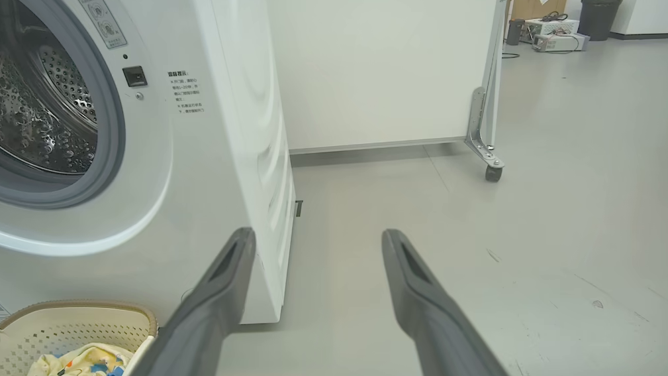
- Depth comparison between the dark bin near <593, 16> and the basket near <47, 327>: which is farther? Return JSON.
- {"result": "dark bin"}
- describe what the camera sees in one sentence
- A gripper's two dark fingers point out over a grey floor, with an open front-loading washing machine and a basket holding fabric on the left and a white panel on a wheeled stand ahead.
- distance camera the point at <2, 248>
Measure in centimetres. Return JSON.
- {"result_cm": 44.9}
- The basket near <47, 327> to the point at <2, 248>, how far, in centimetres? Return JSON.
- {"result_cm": 15.1}
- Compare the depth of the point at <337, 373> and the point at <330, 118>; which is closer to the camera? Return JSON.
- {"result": "point at <337, 373>"}
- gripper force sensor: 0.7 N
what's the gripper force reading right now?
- 0.7 N
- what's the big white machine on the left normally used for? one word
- Washing
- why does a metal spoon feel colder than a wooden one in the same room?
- Metal conducts heat away from your hand faster than wood does.
